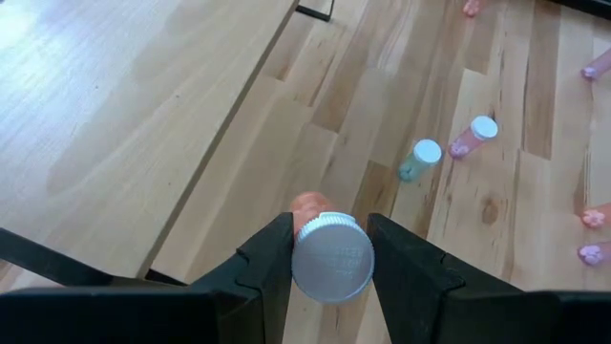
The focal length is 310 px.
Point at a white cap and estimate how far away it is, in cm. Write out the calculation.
Position in the image: (334, 248)
Edge pixels: (333, 212), (333, 302)
Apparent size = 302 - 212 = 90 px
Real size ≈ 2.7 cm
Depth = focal length * real size / apparent size = 310 * 2.7 / 90 = 9.3 cm
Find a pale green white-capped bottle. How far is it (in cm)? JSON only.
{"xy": [423, 159], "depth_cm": 30.4}
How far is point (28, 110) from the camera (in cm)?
19.5
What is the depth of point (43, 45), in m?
0.213
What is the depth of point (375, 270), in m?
0.094
